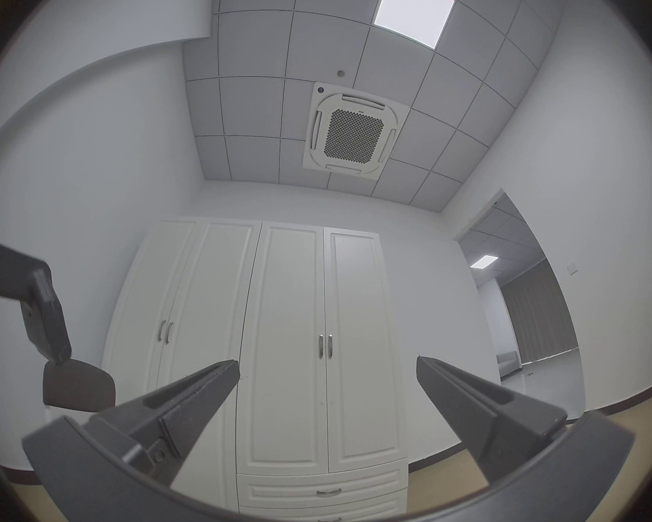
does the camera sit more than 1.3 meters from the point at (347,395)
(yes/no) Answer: no
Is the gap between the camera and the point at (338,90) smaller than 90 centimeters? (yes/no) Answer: no
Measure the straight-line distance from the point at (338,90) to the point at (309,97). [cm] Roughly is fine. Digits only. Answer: 27
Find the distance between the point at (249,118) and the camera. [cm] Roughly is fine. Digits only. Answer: 152
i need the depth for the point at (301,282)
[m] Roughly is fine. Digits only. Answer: 1.01
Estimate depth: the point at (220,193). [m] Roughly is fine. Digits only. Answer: 1.97
